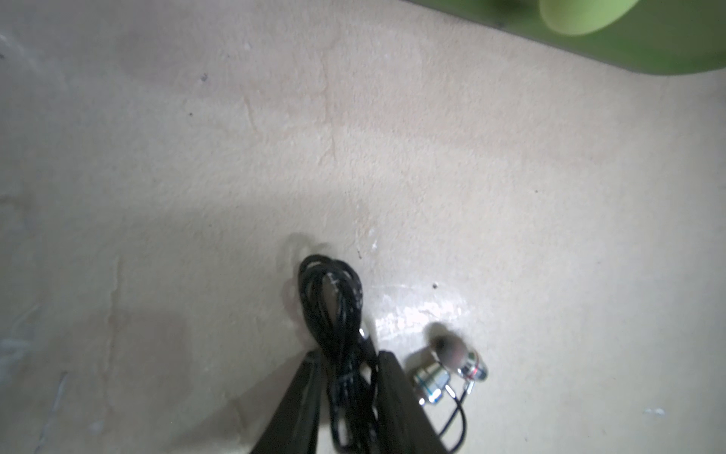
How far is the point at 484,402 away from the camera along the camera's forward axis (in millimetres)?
112

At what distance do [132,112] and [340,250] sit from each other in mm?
78

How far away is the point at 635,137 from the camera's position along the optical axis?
4.65 inches

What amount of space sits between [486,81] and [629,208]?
0.305 ft

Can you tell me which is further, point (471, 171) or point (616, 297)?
point (616, 297)

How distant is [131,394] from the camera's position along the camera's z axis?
0.275ft

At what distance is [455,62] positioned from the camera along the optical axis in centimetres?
9.8

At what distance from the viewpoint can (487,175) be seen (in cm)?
10.4

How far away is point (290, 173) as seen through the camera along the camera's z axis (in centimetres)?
8.9

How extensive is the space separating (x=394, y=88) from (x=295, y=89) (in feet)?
0.117

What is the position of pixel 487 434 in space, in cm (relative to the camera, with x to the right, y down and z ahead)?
(6.1, 8.9, 11.3)

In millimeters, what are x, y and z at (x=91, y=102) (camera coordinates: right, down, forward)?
(-78, -33, 76)

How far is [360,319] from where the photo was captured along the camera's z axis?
9.1 cm

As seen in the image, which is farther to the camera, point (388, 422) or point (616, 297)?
point (616, 297)

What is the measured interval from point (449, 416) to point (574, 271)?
8.3cm

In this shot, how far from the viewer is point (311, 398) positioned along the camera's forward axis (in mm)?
72

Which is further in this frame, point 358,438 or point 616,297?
point 616,297
